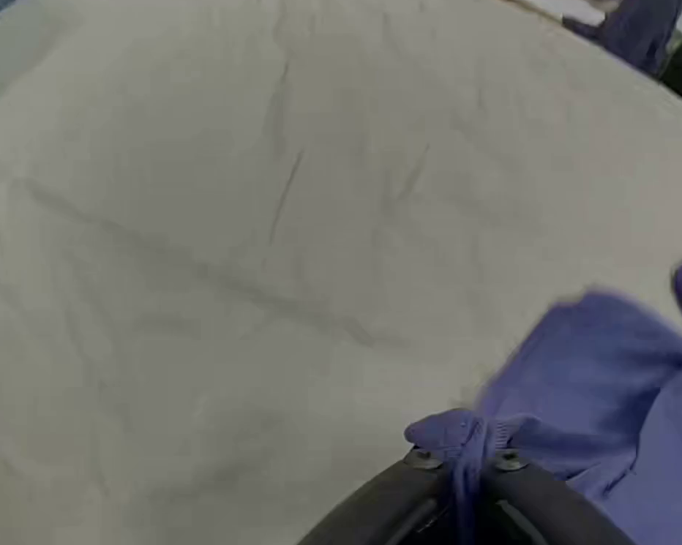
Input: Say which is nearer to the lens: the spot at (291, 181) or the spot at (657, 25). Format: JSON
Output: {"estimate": "spot at (291, 181)"}
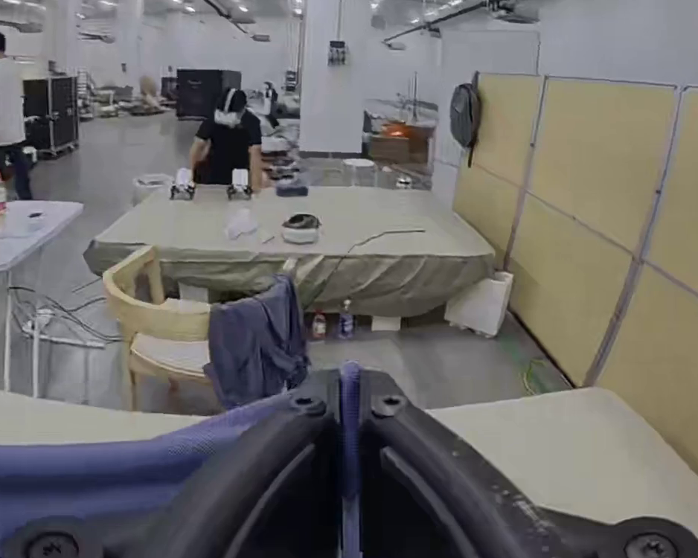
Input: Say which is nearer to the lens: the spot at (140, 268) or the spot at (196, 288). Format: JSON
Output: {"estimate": "spot at (140, 268)"}
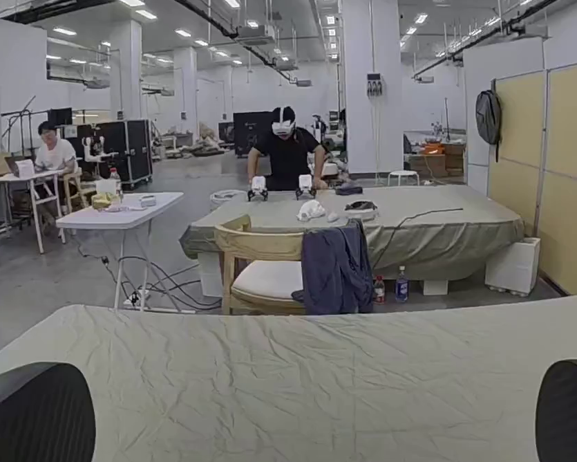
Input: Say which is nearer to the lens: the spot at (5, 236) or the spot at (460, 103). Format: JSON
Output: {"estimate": "spot at (5, 236)"}
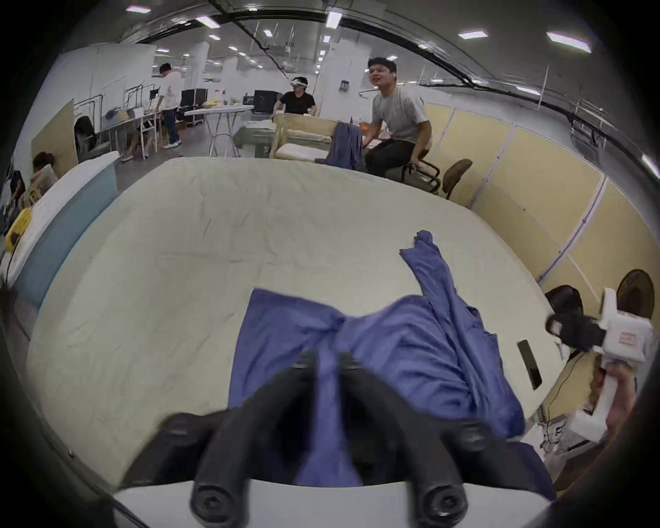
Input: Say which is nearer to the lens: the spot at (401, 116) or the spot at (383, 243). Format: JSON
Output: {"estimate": "spot at (383, 243)"}
